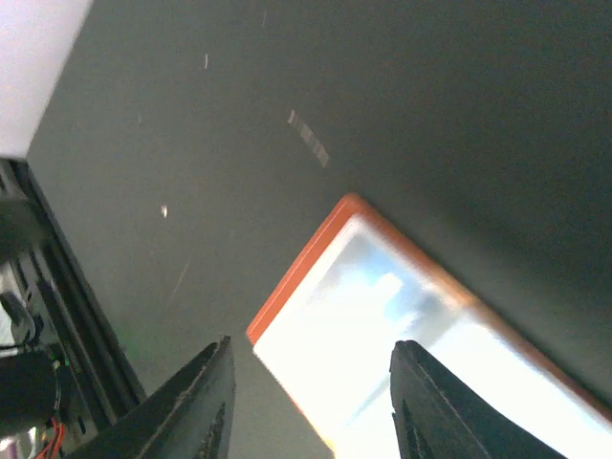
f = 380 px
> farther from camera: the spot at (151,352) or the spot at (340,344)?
the spot at (151,352)
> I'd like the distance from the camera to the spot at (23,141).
44.1 cm
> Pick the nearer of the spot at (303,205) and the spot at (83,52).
the spot at (303,205)
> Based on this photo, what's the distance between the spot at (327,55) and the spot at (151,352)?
23.3 cm
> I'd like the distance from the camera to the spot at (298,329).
19.7 cm
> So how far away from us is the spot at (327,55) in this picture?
20.9 cm
